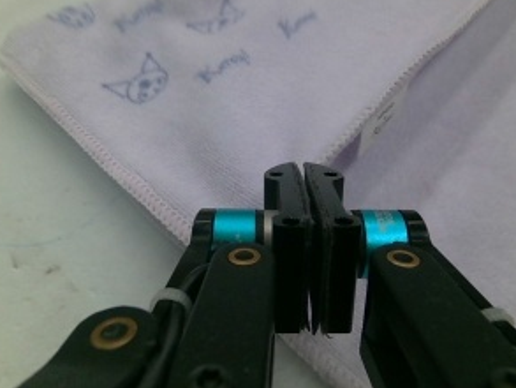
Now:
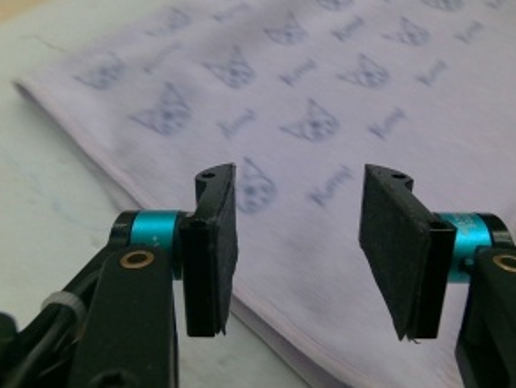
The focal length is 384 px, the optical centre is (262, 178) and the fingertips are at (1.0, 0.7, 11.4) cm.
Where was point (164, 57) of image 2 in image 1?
[143, 14]
